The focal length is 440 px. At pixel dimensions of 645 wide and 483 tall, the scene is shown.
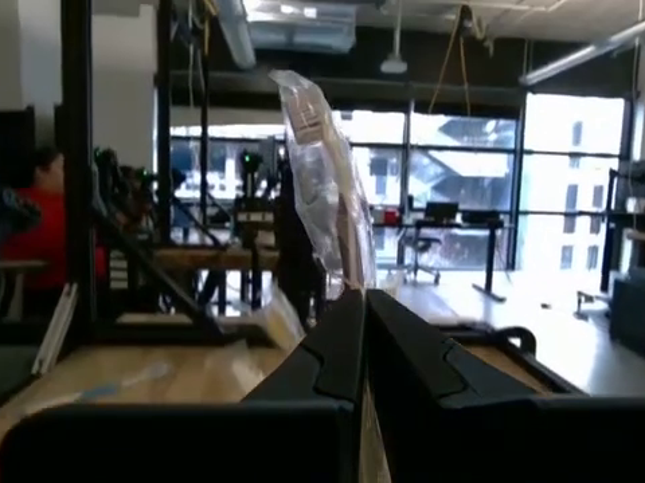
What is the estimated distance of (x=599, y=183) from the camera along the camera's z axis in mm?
4680

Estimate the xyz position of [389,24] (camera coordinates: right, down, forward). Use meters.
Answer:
(0.674, -2.190, 4.361)

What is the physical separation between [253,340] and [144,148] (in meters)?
3.36

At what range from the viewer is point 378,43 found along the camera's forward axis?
4460 millimetres

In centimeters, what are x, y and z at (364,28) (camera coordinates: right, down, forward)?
(43.6, -218.2, 443.5)

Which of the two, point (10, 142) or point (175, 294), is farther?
point (10, 142)

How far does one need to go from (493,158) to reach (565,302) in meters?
1.67

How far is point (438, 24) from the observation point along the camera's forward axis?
13.872 feet

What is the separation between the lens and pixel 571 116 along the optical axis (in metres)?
4.62

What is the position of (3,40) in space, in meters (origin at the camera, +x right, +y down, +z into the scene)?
(-2.378, -1.497, 3.251)

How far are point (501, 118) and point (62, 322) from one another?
4.78 meters

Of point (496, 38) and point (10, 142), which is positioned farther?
point (496, 38)

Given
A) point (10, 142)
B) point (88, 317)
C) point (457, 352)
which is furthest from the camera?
point (10, 142)

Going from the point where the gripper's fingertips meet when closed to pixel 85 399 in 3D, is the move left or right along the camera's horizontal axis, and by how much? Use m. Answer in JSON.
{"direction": "left", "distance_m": 0.311}

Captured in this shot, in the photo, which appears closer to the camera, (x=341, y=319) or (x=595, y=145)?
(x=341, y=319)

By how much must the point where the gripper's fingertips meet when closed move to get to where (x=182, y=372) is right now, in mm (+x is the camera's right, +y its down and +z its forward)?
(-217, 174, 534)

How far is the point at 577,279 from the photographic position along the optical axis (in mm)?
4583

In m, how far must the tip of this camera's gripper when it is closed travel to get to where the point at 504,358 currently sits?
0.70

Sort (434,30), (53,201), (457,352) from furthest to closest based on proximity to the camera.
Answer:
(434,30) → (53,201) → (457,352)

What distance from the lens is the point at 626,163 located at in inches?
140.52

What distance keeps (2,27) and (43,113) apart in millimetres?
638

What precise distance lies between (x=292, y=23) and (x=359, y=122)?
3.915 feet

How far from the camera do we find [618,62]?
178.42 inches

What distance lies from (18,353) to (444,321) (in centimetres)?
74.6

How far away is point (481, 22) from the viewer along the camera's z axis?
4.17 meters

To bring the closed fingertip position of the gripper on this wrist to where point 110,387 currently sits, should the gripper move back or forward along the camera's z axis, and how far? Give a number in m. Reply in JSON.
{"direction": "forward", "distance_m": 0.481}

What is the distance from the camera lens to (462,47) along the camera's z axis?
14.716 ft
